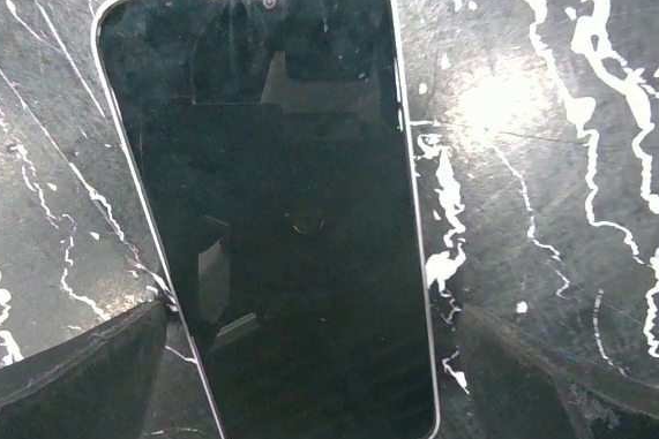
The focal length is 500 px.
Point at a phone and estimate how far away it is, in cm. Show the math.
Location: (283, 225)
Endpoints: (155, 236), (416, 201)
Size in pixels = √((416 − 155)² + (236 − 201)²) = 263 px
Real size ≈ 7.3 cm
Distance = focal length × real size ÷ size in pixels = 500 × 7.3 ÷ 263 = 13.9 cm
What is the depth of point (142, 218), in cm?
14.2
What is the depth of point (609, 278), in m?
0.153
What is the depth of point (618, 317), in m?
0.158
